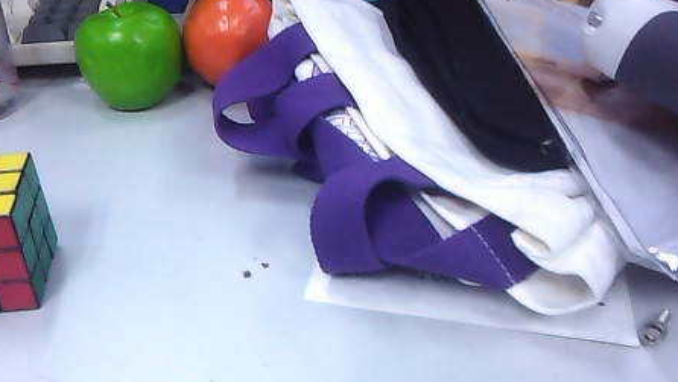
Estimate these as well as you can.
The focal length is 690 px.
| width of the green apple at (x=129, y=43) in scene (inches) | 3.0 |
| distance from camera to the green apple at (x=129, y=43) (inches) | 19.2 |
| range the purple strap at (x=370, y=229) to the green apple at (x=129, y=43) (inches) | 10.5 |
